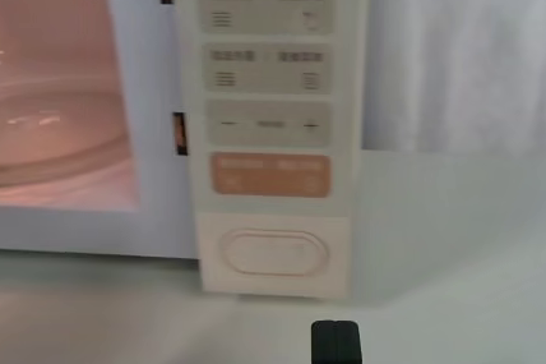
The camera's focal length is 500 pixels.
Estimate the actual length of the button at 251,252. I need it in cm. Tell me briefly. It comes to about 5.7cm.
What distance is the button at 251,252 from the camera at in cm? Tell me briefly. The button at 251,252 sits about 26.6cm away.
